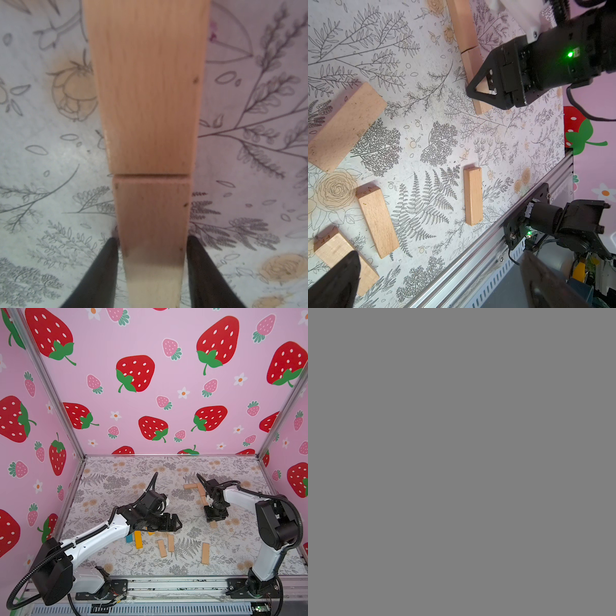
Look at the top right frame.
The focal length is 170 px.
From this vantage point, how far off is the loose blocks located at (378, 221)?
19.2cm

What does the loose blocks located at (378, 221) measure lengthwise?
8.2cm

